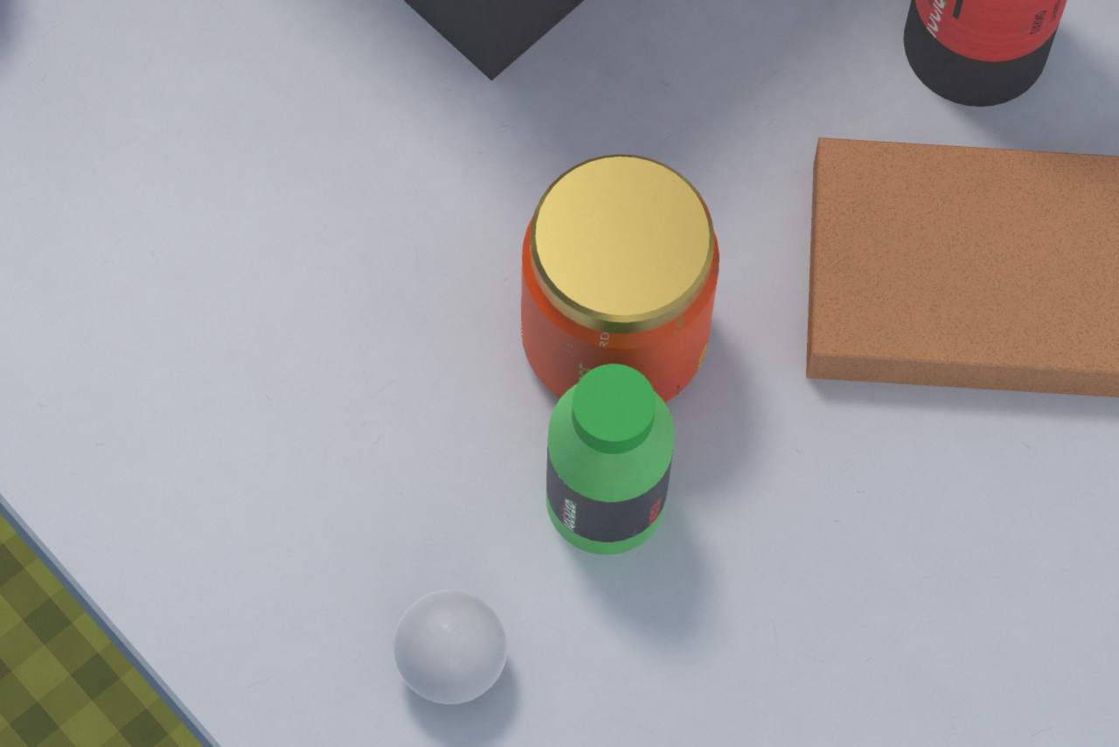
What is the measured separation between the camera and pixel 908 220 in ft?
4.243

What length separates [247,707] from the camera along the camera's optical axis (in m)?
1.241

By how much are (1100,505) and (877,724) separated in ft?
0.415

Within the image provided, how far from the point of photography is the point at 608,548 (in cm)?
126.0

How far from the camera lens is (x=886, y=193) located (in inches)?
51.09

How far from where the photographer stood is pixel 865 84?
4.410ft

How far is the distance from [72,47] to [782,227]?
0.300 metres

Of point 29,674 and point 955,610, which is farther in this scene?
point 29,674

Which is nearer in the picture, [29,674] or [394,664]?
[394,664]

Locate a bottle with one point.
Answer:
(608,461)

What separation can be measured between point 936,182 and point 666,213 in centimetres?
13.9

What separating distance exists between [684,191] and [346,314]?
6.33 inches

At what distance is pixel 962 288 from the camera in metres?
1.283

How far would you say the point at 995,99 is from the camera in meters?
1.336

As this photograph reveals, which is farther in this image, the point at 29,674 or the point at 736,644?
the point at 29,674

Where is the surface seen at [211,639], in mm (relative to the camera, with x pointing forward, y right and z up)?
(1251, -132, -101)

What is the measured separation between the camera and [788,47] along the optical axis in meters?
1.350

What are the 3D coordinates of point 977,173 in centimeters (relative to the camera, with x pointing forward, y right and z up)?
(130.2, 16.6, 7.9)

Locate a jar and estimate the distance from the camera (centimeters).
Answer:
[619, 275], 120.7 centimeters
